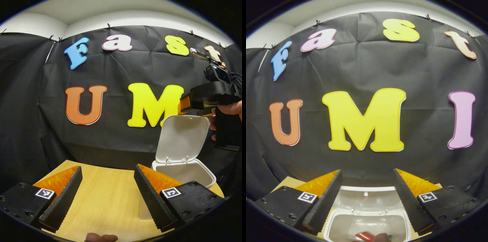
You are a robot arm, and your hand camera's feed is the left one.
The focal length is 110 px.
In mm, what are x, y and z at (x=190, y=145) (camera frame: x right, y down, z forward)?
(232, 88, 293)

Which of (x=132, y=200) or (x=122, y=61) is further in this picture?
(x=122, y=61)

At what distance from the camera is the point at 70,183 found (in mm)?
87

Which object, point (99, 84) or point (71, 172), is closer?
point (71, 172)

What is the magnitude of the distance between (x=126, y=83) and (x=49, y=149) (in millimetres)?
747

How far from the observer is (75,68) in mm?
613

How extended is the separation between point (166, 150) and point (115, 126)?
0.359 meters

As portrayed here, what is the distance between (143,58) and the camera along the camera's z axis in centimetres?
57.9

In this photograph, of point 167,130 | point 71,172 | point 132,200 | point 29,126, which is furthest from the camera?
point 29,126

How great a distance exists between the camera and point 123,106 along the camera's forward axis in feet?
1.989

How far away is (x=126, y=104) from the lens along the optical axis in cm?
60.5

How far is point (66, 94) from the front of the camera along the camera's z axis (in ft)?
2.054

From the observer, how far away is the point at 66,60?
1.989 feet

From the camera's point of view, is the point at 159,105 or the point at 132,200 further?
the point at 159,105

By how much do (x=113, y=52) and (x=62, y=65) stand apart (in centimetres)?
39.0

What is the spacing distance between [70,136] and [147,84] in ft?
1.981

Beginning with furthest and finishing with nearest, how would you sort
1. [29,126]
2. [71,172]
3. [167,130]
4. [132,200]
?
[29,126] > [132,200] > [167,130] > [71,172]

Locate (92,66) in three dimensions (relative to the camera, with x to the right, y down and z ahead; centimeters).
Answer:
(-17.8, -41.5, 60.8)

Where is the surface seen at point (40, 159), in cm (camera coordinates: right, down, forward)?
(-61.5, 34.3, 60.5)

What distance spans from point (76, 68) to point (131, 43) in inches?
17.46

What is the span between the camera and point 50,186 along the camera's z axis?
7.1 cm

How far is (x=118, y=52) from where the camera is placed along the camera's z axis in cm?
58.5

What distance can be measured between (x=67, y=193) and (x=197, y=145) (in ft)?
1.257
